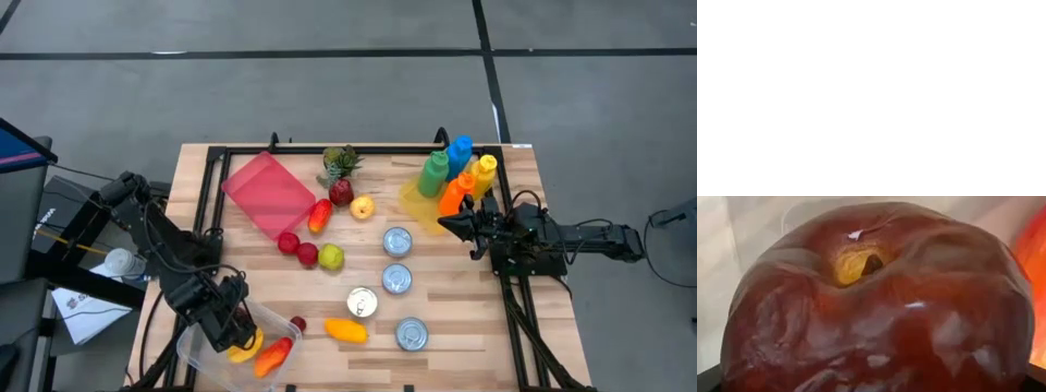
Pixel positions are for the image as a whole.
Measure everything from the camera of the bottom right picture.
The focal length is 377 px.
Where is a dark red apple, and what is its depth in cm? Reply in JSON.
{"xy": [877, 349], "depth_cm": 7.1}
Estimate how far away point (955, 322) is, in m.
0.070
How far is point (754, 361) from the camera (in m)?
0.079
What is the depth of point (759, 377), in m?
0.079
